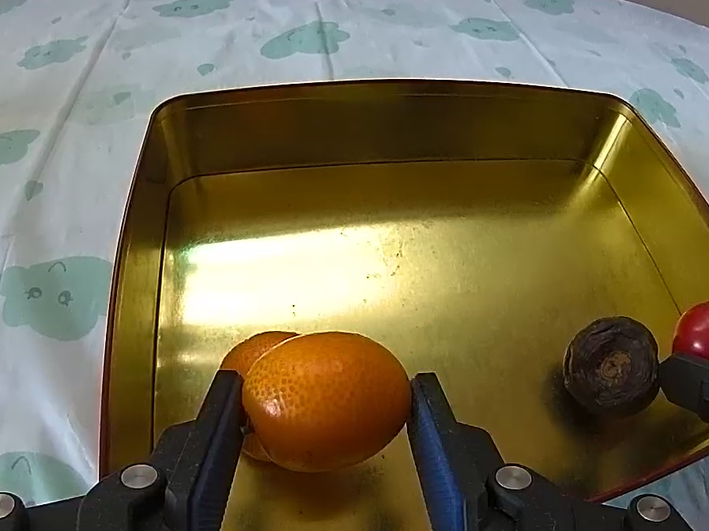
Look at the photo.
Is a leftward sweep from the image centre the one that risks meeting the tomato @ (706, 330)?
=> no
If the picture were mirrored vertically, on which side of the tomato @ (706, 330) would the orange @ (323, 398) show up, right or left?
=> left
